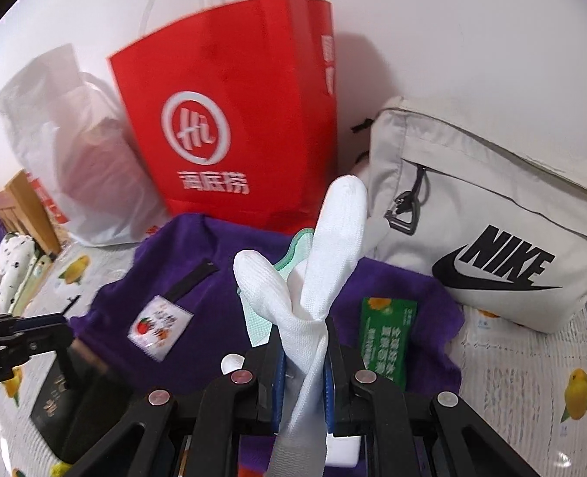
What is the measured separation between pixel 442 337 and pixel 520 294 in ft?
0.332

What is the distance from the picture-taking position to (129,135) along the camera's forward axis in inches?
14.60

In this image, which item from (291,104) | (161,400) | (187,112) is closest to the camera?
(161,400)

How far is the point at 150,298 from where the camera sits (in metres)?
0.283

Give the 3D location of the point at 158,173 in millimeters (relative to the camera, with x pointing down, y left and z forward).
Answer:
(-88, 178, 314)

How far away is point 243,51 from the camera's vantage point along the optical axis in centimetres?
17.5

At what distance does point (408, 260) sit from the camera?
240 mm

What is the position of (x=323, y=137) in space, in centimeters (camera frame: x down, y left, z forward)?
(-10.6, -3.1, 26.4)

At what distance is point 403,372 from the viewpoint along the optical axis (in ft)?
0.613

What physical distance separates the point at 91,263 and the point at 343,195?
43.2 centimetres

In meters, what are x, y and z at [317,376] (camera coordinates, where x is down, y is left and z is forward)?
(0.049, -0.008, 0.086)

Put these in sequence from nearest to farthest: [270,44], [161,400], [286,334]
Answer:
1. [161,400]
2. [286,334]
3. [270,44]

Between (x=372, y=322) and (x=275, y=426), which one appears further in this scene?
(x=372, y=322)

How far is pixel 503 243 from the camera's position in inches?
7.05

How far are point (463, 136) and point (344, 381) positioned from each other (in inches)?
8.55

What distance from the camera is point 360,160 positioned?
292 mm

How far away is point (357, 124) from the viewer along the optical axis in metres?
0.319

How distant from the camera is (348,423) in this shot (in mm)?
59

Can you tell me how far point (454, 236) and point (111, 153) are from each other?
42.3cm

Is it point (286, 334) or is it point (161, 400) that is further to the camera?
point (286, 334)

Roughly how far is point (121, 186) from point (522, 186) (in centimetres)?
46.5

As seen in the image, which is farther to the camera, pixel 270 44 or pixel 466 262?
pixel 466 262

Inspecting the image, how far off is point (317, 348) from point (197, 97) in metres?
0.233
